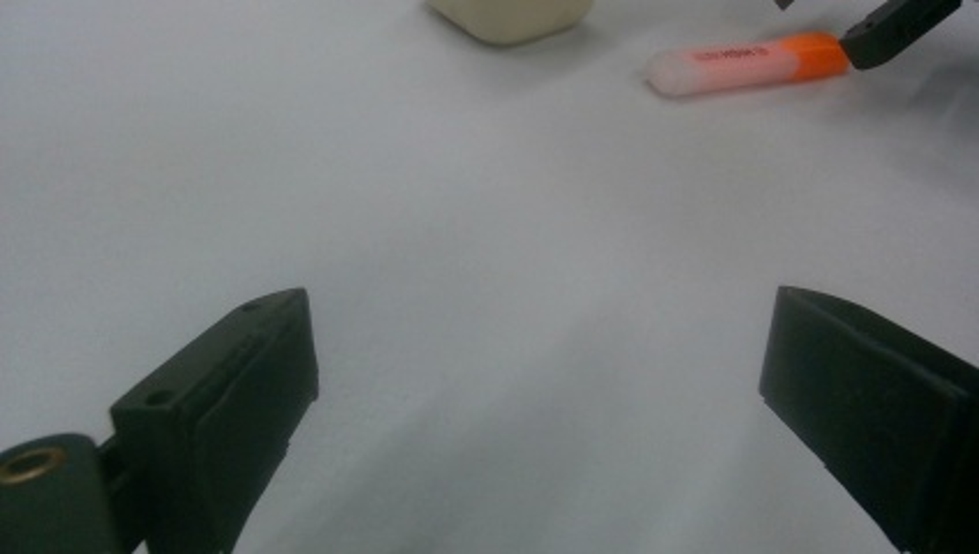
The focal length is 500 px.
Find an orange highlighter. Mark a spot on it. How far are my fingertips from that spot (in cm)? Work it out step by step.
Where the fingertips would meet: at (532, 310), depth ≈ 11.4 cm
Orange highlighter: at (804, 56), depth ≈ 25.7 cm
Forward = object depth − fingertip depth = 25.7 − 11.4 = 14.3 cm
Right of the fingertips ≈ 15.3 cm
Down from the fingertips ≈ -12.2 cm
Distance = √(forward² + right² + down²) = √(14.3² + 15.3² + (-12.2)²) = 24.2 cm
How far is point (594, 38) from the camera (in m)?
0.281
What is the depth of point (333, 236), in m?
0.175
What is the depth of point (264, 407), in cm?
7.1
